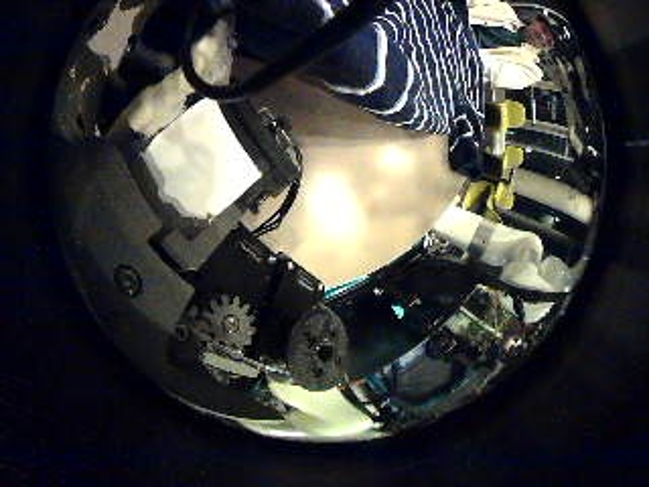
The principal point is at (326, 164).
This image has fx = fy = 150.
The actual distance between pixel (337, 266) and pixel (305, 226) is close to 8.3 centimetres.
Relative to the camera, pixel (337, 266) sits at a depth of 17.1 centimetres.
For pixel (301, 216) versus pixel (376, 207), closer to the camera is pixel (301, 216).
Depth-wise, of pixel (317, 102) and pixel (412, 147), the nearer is pixel (317, 102).
